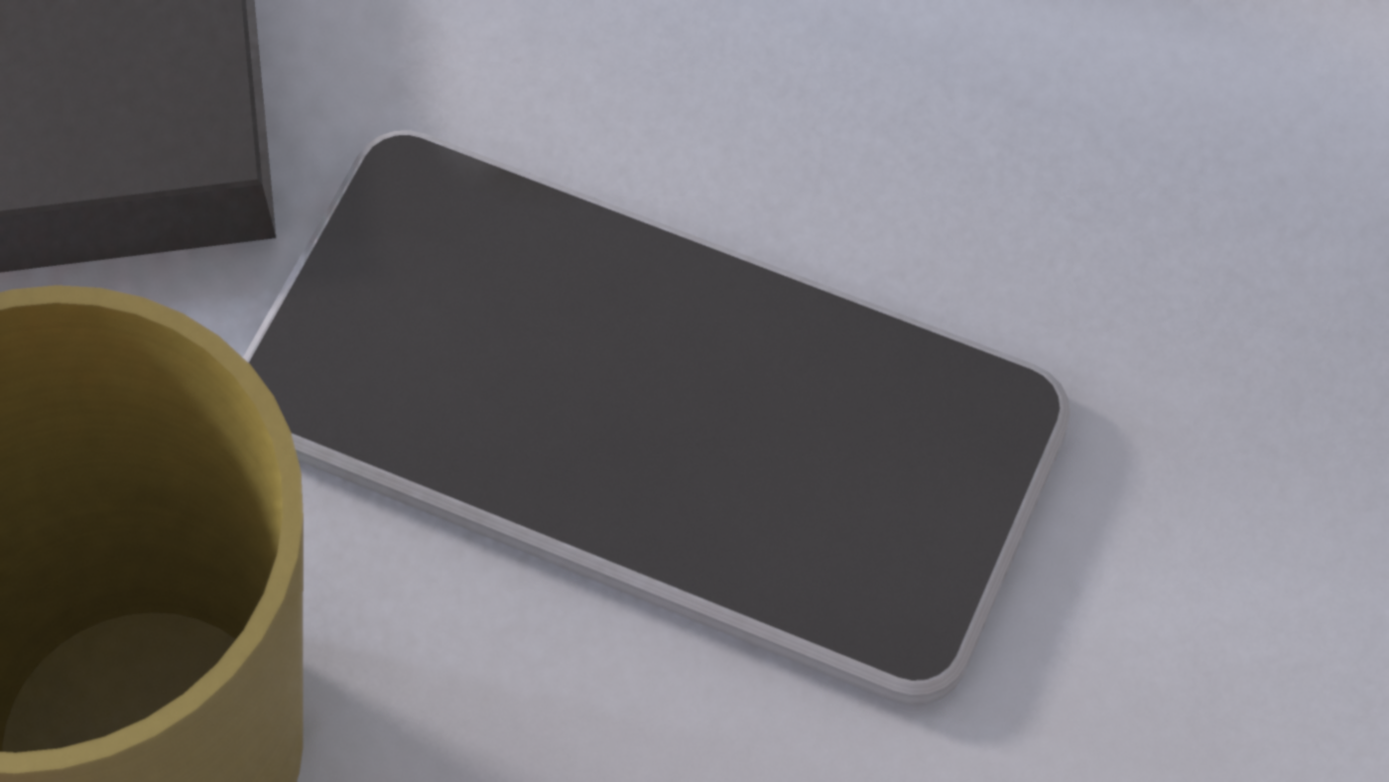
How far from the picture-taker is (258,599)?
514 mm

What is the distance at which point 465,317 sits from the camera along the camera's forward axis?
1.848 feet

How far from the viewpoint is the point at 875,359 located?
1.833ft

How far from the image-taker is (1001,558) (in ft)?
1.776

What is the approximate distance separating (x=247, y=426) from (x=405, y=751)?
0.092 m

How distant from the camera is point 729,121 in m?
0.591

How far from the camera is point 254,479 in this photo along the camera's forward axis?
1.566ft

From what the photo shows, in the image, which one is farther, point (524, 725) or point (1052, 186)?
point (1052, 186)

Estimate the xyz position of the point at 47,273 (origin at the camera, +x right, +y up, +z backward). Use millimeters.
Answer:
(-122, 22, -577)

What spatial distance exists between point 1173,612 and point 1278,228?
3.25 inches

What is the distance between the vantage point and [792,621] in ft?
1.758

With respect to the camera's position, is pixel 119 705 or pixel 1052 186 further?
pixel 1052 186

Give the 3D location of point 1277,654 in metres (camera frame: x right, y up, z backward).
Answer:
(0.103, -0.047, -0.541)

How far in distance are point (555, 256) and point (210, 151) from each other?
6.6cm

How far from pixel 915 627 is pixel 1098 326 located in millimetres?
74

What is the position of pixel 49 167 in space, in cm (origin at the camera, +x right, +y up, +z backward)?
(-11.9, 4.1, -56.2)

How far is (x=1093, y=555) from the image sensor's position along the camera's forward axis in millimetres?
550

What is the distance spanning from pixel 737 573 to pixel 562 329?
58mm

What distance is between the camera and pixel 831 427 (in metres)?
0.553

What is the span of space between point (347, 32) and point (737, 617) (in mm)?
148
